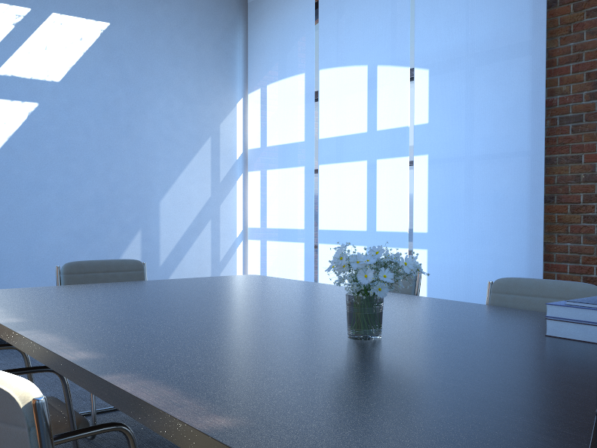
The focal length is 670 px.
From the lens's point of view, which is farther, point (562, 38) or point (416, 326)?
point (562, 38)

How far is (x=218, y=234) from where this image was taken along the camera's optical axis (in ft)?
24.2

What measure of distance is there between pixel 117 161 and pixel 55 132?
2.13ft

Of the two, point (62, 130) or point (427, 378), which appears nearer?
point (427, 378)

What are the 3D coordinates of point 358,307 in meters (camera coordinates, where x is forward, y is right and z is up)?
(2.05, 0.19, -0.26)

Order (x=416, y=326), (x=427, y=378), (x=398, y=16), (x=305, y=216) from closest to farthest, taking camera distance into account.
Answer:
(x=427, y=378) → (x=416, y=326) → (x=398, y=16) → (x=305, y=216)

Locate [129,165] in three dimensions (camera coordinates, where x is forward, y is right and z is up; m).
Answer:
(6.77, -1.70, 0.59)

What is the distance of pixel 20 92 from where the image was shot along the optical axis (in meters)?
6.17

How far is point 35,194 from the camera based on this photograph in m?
6.24

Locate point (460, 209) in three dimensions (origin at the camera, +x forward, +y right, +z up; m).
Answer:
(5.03, 1.23, 0.11)

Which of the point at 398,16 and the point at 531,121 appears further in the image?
the point at 398,16

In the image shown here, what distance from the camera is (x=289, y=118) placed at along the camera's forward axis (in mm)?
6837

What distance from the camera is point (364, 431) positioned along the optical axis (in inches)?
46.5

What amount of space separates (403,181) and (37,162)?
3.37 meters

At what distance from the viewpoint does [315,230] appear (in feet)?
24.3

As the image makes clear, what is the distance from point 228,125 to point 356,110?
76.4 inches

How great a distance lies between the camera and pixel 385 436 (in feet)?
3.78

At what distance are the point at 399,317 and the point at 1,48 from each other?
16.6 feet

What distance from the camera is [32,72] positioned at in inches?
245

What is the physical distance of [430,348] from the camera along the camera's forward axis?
193 centimetres

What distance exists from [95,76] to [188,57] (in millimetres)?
1041

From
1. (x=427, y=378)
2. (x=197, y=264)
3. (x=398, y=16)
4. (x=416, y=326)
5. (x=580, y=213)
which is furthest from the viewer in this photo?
(x=197, y=264)

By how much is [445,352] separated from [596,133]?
2.95 m
